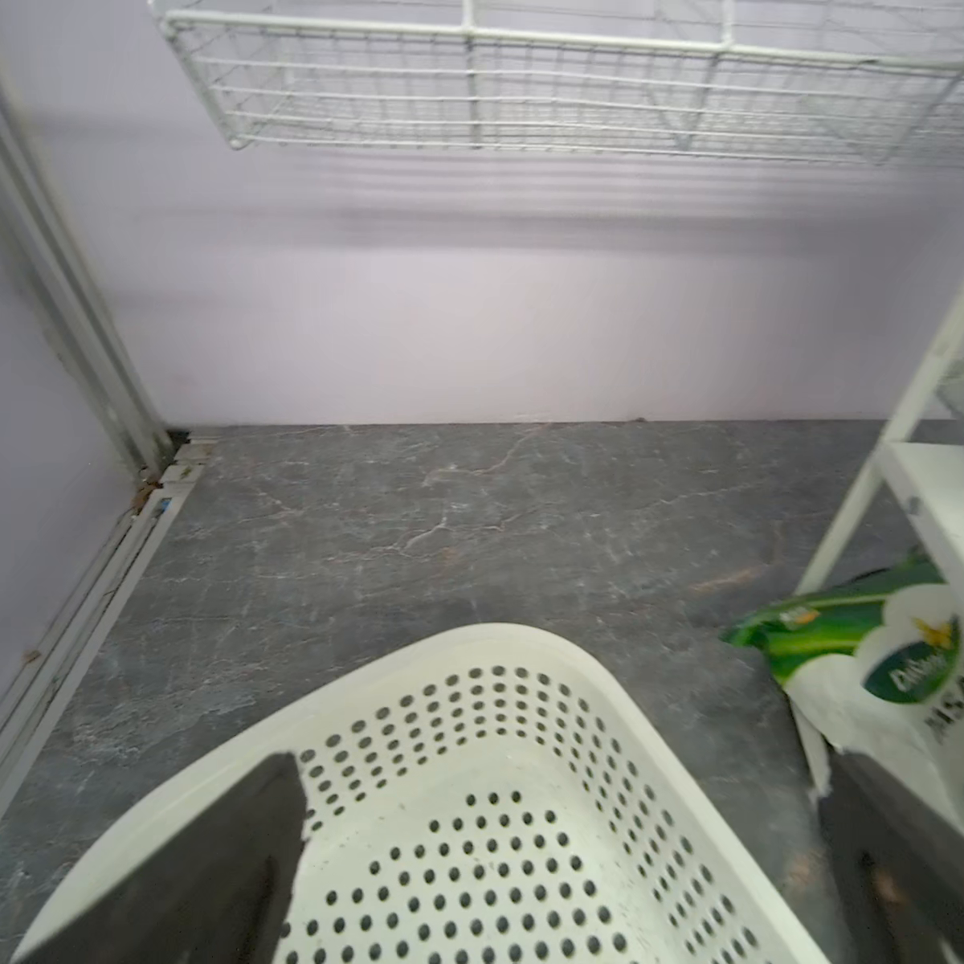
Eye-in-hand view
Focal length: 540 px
left or right from the fingertips to the perforated basket seen at (516, 831) = Left
the perforated basket seen at (516, 831) axial distance ahead of gripper = 11.2 cm
the perforated basket seen at (516, 831) vertical displacement from fingertip boresight, wrist camera = Down 19.6 cm
